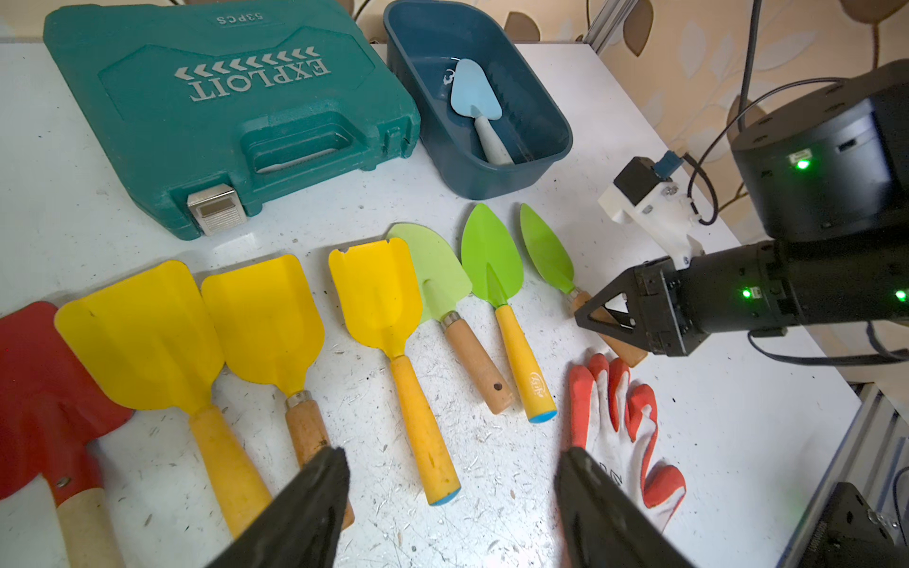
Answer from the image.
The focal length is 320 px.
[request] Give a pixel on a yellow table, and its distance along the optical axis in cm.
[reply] I don't see a yellow table.
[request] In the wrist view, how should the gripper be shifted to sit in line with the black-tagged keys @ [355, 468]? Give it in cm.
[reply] I can't spot any black-tagged keys.
[request] How far does the hand have to reach forward to get level with the pale blue shovel? Give it in cm.
[reply] about 43.1 centimetres
